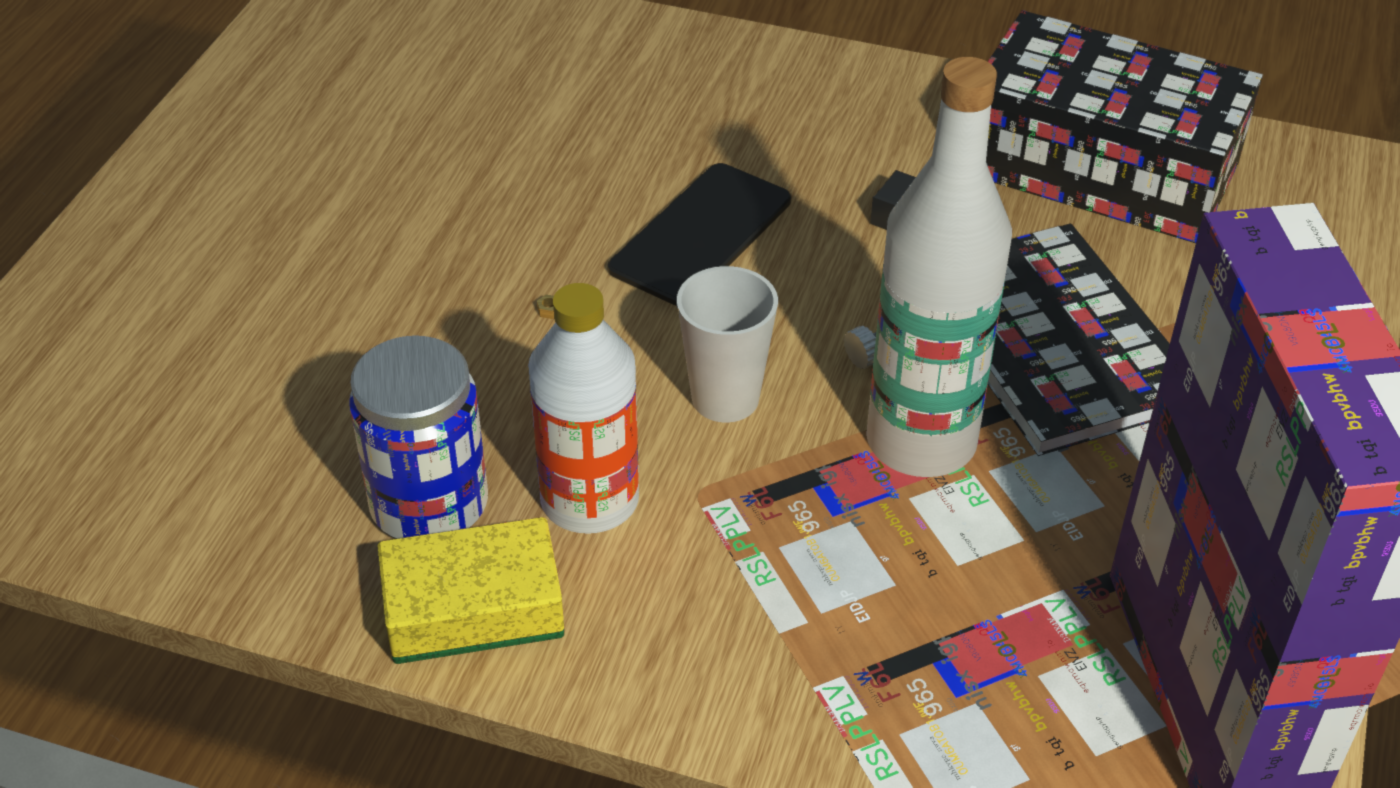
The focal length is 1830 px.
Tell me the width of the bottle at 941,291 in the real world. No need to be exact.
Answer: Roughly 7 cm
Tell me the width of the jar in the real world. No need to be exact.
Answer: Roughly 8 cm
Tell me the width of the sponge at 470,590 in the real world. No need to be exact.
Answer: Roughly 10 cm
Which would the camera see as farther away: the jar or the box at 1116,124?
Answer: The box
The jar length? No need to be exact.
Answer: Roughly 13 cm
